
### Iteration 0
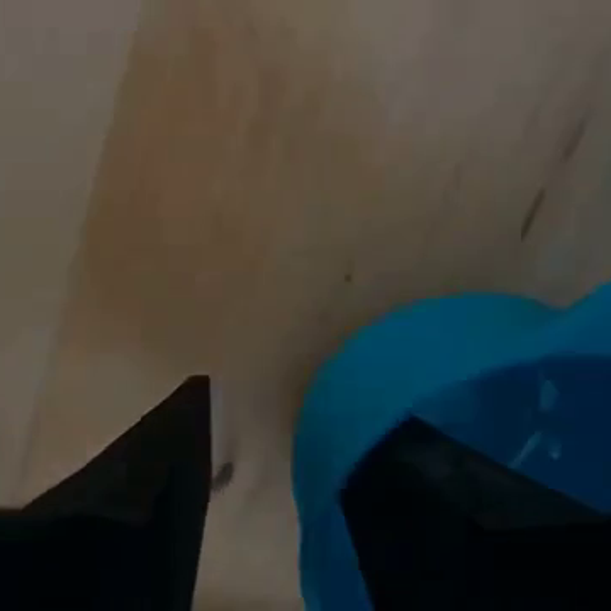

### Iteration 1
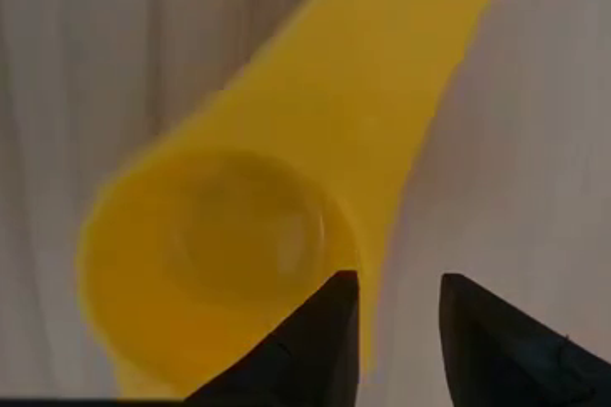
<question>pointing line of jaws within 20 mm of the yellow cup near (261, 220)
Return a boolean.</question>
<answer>false</answer>
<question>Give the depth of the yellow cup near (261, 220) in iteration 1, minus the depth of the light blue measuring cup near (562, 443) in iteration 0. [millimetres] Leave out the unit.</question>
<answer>34</answer>
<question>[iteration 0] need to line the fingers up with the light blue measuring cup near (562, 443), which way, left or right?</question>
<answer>right</answer>
